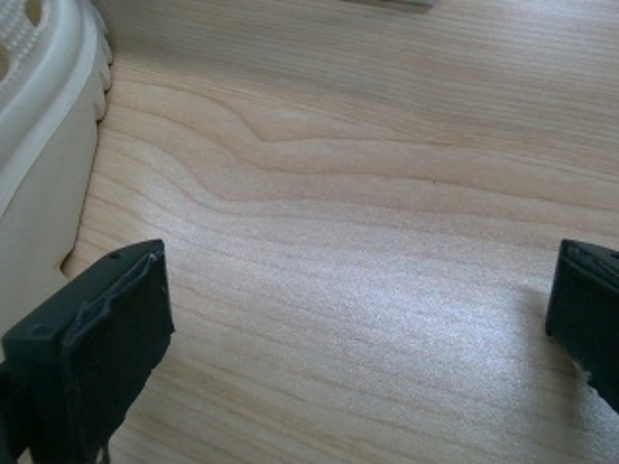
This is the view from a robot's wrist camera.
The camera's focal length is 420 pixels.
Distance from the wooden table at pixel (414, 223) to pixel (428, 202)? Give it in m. About 0.008 m apart.
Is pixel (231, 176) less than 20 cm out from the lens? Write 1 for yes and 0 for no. 1
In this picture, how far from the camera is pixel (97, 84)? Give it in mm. Its depth is about 155 mm.
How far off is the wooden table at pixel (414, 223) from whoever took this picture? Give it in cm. About 11.9 cm.
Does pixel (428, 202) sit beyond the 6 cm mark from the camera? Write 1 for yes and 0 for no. 1
